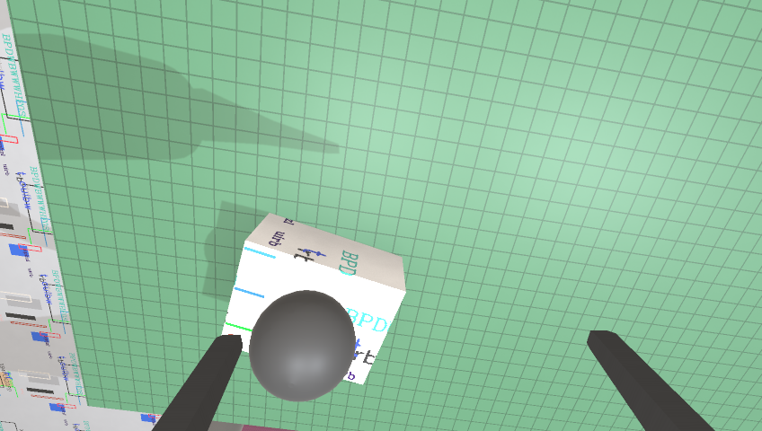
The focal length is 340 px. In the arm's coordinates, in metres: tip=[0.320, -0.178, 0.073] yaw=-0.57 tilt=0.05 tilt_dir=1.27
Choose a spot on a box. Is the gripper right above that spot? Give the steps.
Box: pixel (323, 268)
Where the gripper would land: (396, 192)
Gap right in the picture ≈ -0.043 m
Gap up in the picture ≈ -0.030 m
Picture right, in the arm's axes = (cos(yaw), sin(yaw)) = (cos(-0.57), sin(-0.57)) = (0.842, -0.540)
Picture up, in the arm's axes = (-sin(yaw), cos(yaw)) = (0.540, 0.842)
Move = gap right × picture right + gap up × picture up = -0.043 × (0.842, -0.540) + (-0.030) × (0.540, 0.842) = (-0.052, -0.002) m
Goal = tip + move = (0.320, -0.178) + (-0.052, -0.002) = (0.268, -0.180) m
Length of the move = √((-0.052)² + (-0.002)²) = 0.052 m
Lined up (within 0.02 m)? 0.052 ≥ 0.02, so no
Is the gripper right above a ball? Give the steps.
Ball: pixel (302, 346)
Where the gripper would land: (396, 192)
Gap right in the picture ≈ -0.045 m
Gap up in the picture ≈ -0.042 m
Picture right, in the arm's axes = (cos(yaw), sin(yaw)) = (cos(-0.57), sin(-0.57)) = (0.842, -0.540)
Picture up, in the arm's axes = (-sin(yaw), cos(yaw)) = (0.540, 0.842)
Move = gap right × picture right + gap up × picture up = -0.045 × (0.842, -0.540) + (-0.042) × (0.540, 0.842) = (-0.061, -0.011) m
Goal = tip + move = (0.320, -0.178) + (-0.061, -0.011) = (0.259, -0.189) m
Length of the move = √((-0.061)² + (-0.011)²) = 0.062 m
Lined up (within 0.02 m)? 0.062 ≥ 0.02, so no
